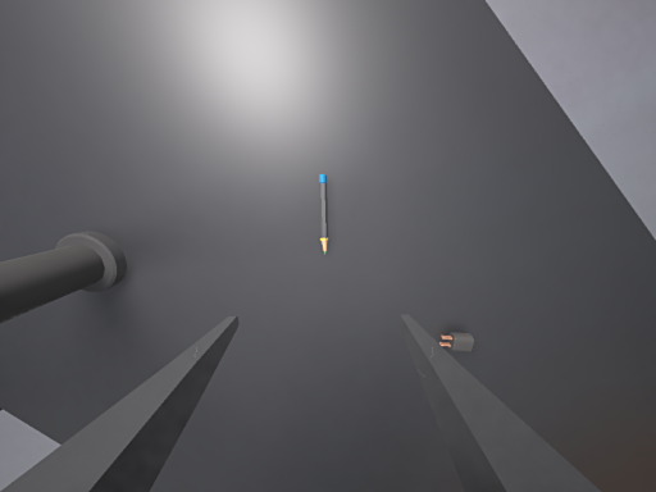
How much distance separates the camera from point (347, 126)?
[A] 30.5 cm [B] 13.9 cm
A
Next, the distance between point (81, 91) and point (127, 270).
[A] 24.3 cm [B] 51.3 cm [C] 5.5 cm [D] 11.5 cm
A
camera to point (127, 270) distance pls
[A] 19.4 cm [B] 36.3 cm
B
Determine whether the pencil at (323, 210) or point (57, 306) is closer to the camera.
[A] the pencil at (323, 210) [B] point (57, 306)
A
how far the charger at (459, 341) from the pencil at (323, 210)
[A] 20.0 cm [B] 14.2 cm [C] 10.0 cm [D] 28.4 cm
D
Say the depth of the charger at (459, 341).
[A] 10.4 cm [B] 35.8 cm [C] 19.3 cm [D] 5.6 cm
B
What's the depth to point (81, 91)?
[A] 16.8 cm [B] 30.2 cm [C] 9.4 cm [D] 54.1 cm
B
